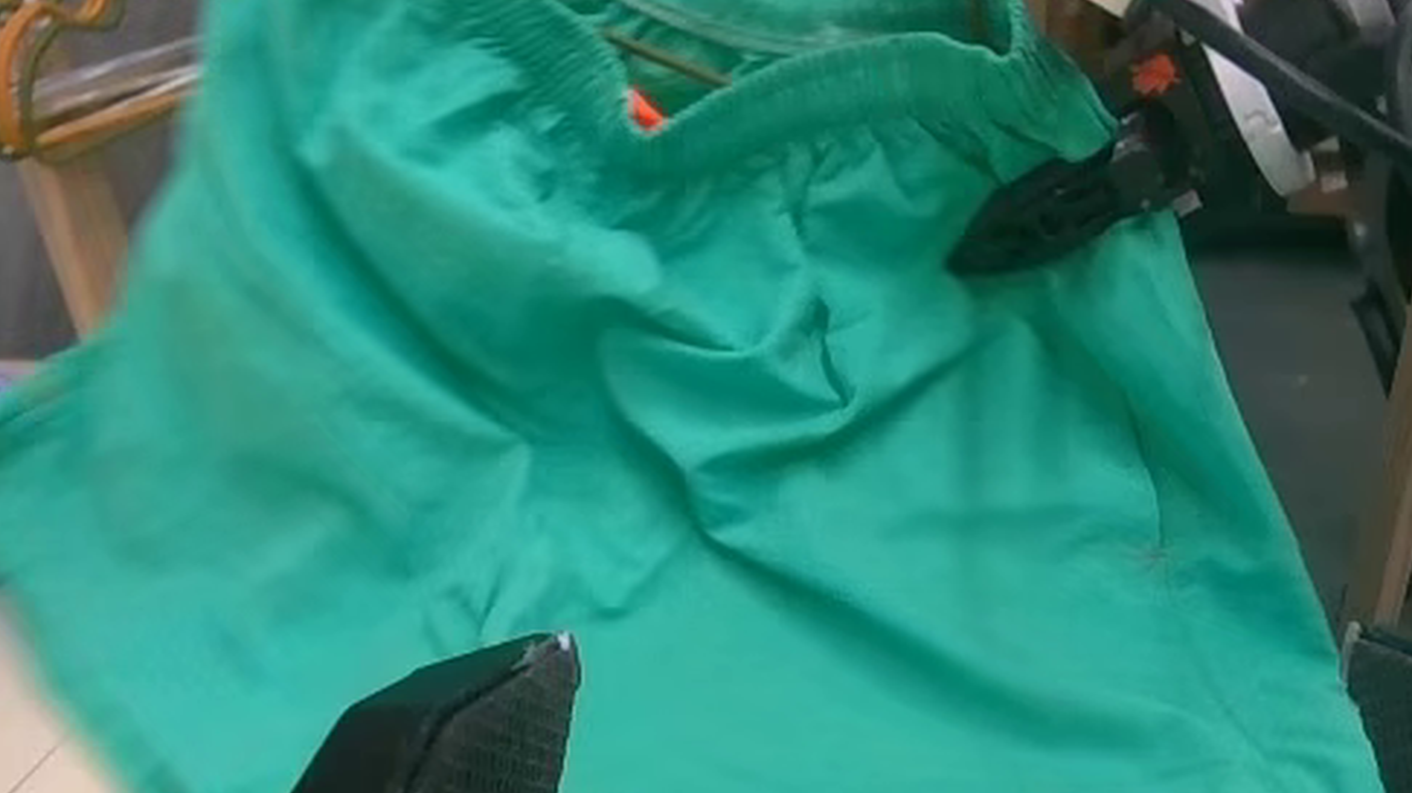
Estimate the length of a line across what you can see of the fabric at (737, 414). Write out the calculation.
True size ≈ 39.1 cm
Edges: (24, 386), (1240, 434)
Size in pixels = √((1240 − 24)² + (434 − 386)²) = 1217 px
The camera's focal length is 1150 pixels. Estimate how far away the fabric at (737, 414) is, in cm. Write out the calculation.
Distance = focal length × true size ÷ size in pixels = 1150 × 39.1 ÷ 1217 = 36.9 cm
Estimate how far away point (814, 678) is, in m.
0.330
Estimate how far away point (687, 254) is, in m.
0.369
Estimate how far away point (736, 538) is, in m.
0.356
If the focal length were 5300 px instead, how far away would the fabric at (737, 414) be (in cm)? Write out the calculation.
Distance = focal length × true size ÷ size in pixels = 5300 × 39.1 ÷ 1217 = 170.3 cm
